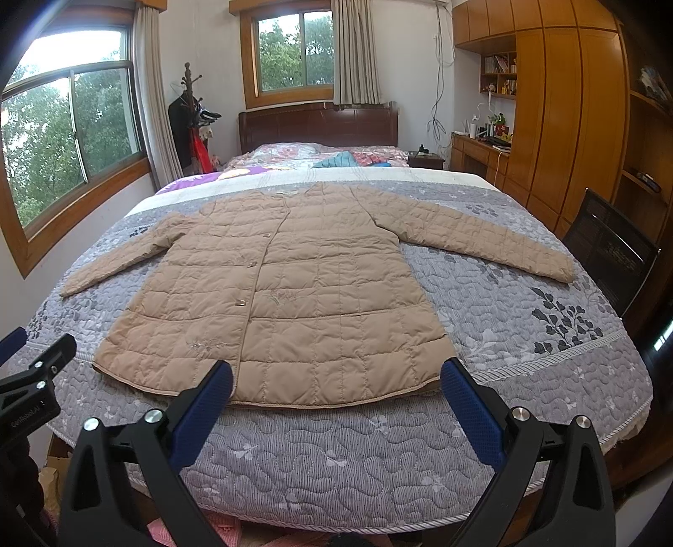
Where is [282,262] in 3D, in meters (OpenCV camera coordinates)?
(-0.085, -0.037, 0.399)

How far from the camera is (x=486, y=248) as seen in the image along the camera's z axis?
1.406 ft

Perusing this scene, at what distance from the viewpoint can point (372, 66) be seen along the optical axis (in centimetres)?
203.0

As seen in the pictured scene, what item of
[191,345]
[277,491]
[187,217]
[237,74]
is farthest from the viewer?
[237,74]

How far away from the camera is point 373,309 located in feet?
1.044

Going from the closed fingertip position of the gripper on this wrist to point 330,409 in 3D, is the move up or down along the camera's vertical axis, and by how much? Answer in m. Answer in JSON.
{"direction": "down", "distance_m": 0.088}

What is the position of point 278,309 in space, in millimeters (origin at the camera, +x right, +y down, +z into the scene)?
(-73, 30, 322)

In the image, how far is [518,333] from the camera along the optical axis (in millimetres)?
293

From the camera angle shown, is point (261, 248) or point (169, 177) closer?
point (261, 248)

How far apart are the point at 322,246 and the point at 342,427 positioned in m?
0.290

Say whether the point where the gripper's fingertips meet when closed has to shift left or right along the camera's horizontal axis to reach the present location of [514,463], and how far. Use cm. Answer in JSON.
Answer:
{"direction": "right", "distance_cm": 4.5}

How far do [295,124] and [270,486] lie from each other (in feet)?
10.122

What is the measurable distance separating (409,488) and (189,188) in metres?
1.126

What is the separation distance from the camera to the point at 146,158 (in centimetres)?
155.3

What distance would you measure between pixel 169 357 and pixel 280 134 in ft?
9.666

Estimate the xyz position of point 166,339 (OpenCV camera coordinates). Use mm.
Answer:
(-227, 72, 285)

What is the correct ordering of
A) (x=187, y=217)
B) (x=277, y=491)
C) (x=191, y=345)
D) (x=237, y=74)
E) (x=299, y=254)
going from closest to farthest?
(x=277, y=491) → (x=191, y=345) → (x=299, y=254) → (x=187, y=217) → (x=237, y=74)

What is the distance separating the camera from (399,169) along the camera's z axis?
0.850 meters

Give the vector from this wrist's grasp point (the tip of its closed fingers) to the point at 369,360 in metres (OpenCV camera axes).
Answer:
(0.034, 0.042, 0.132)

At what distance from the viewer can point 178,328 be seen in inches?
11.80

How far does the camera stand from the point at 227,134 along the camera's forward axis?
8.143ft

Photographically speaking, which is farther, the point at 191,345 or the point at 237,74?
the point at 237,74

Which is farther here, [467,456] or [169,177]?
[169,177]

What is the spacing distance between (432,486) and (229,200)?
713mm

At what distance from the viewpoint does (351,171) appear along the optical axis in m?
0.824

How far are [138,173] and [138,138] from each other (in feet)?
1.257

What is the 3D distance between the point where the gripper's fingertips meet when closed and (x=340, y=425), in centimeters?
13.9
